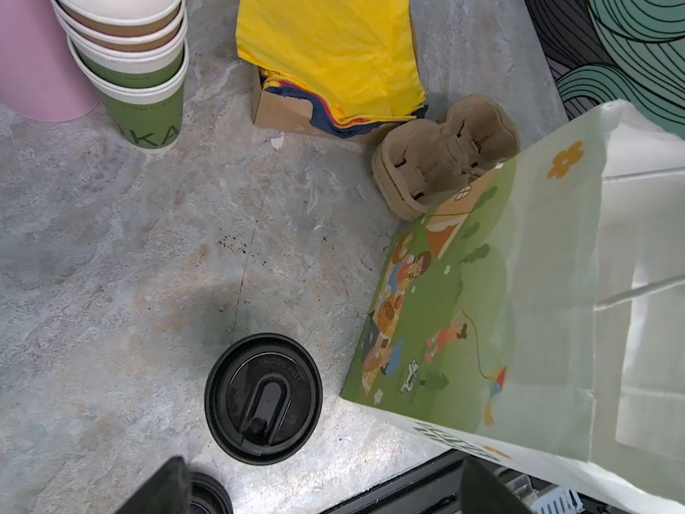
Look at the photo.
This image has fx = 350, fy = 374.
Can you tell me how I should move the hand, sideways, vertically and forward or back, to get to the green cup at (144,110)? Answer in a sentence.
Relative to the jaws and in their own frame, the green cup at (144,110) is 0.157 m left, 0.070 m up and 0.267 m forward.
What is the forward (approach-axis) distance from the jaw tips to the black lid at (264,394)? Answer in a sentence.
Along where the gripper points, the separation between its tips and the black lid at (264,394) is 0.123 m.
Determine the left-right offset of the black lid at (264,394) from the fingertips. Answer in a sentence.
The arm's lateral step to align the jaws with the black lid at (264,394) is 0.043 m left.
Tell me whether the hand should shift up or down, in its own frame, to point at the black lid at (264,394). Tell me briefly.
You'd move down.
